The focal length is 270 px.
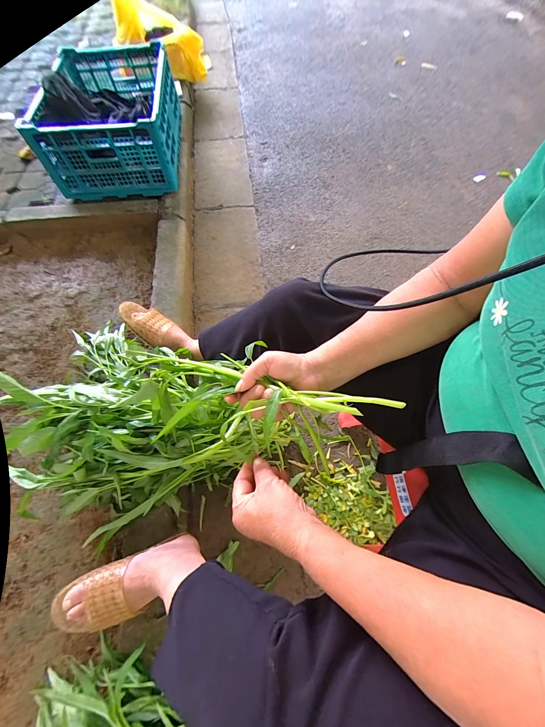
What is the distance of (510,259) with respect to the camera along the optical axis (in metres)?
0.220

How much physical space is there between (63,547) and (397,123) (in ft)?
7.204

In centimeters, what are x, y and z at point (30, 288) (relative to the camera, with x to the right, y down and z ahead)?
(-80.9, -24.9, 89.6)

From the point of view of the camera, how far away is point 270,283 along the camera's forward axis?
0.967m

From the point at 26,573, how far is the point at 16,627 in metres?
0.091

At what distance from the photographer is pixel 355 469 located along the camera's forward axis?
696mm

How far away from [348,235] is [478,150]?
3.024ft

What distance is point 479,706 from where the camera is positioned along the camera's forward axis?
0.549 feet

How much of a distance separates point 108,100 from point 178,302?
90.4 cm

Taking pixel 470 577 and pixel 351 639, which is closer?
pixel 351 639

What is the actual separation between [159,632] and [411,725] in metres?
0.478

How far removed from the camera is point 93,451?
1.679 ft

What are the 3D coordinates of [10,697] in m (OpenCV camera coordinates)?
(-0.510, 0.649, 0.522)

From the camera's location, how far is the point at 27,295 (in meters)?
0.888

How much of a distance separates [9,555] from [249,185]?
4.868 ft

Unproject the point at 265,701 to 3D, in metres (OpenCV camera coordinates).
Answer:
(-0.005, 0.250, 0.198)

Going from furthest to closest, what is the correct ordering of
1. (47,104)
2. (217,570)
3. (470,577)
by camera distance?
(47,104)
(217,570)
(470,577)

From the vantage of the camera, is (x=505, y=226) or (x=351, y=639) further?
(x=505, y=226)

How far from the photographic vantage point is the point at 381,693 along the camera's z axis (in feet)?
0.640

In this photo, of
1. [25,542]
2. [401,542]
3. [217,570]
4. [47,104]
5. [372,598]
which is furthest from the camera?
[47,104]

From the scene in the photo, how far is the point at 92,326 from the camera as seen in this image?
854 mm

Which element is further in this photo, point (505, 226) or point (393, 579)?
point (505, 226)

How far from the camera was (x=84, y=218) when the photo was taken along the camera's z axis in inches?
37.17
